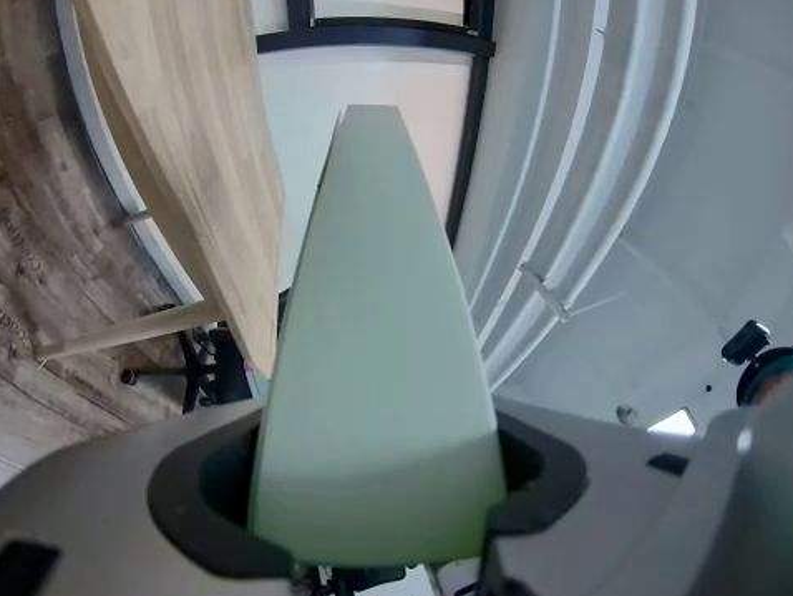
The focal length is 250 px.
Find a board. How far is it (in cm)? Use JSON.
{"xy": [375, 347], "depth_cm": 9.0}
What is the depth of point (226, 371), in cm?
81.1
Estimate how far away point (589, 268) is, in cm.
88.3
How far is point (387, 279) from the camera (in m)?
0.105
